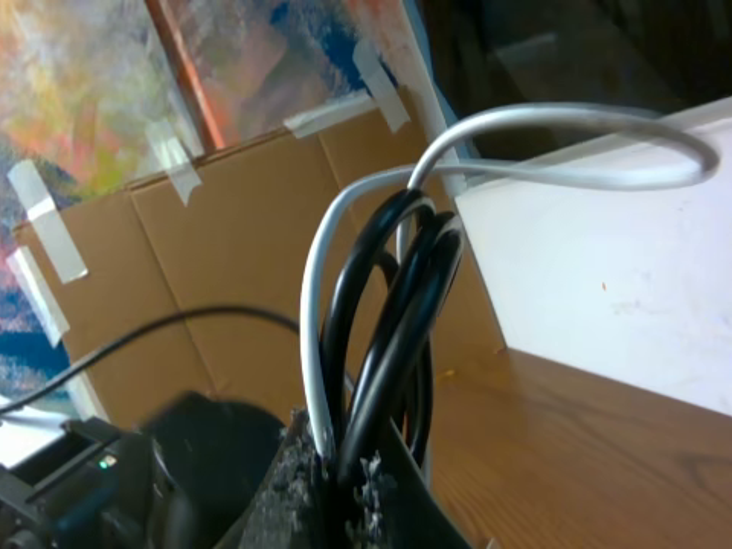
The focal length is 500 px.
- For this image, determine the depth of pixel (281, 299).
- approx. 38.7 inches
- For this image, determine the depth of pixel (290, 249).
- approx. 38.8 inches
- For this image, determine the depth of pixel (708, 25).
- approx. 49.6 inches
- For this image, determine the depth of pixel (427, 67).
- approx. 41.7 inches
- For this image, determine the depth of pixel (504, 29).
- approx. 43.3 inches
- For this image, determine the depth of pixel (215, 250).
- approx. 37.1 inches
